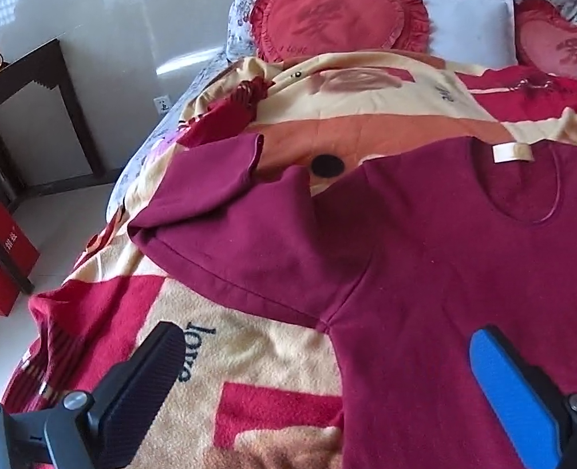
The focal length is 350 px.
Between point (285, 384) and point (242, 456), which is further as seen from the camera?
point (285, 384)

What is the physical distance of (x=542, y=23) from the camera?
26.21 inches

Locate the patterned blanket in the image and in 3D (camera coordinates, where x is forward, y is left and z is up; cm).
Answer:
[255, 408], at (22.9, 2.6, -12.4)

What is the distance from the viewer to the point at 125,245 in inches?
13.83

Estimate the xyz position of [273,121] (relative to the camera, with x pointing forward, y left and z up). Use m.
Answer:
(0.444, 0.022, 0.148)

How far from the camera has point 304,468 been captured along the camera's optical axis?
0.194m

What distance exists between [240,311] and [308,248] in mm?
74

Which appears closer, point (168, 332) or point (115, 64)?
point (168, 332)

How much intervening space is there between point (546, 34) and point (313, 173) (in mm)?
888

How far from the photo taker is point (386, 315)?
247mm

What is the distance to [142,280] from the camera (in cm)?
31.3

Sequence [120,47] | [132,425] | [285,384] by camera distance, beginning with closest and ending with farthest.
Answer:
[132,425]
[285,384]
[120,47]

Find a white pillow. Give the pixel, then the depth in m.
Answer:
(466, 24), 0.668 m

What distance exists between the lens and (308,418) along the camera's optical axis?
8.59 inches

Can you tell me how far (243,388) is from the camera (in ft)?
0.789

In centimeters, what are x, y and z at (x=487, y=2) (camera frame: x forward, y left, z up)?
(67.1, -51.7, 62.6)

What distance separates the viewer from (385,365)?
8.90 inches

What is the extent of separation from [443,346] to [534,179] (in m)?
0.213

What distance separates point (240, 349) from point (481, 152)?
1.000 ft
